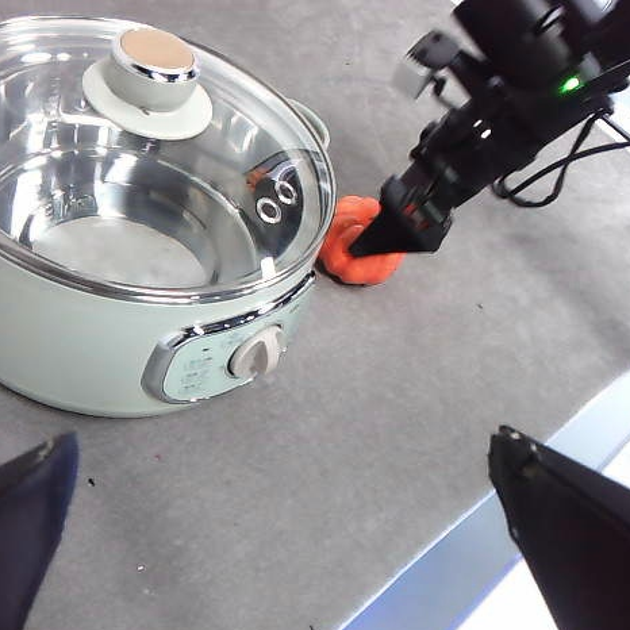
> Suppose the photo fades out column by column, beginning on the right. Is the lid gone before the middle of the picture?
No
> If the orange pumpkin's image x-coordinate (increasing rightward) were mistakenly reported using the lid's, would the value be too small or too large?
Too small
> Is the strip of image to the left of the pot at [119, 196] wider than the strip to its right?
No
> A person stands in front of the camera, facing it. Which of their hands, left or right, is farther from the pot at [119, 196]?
Left
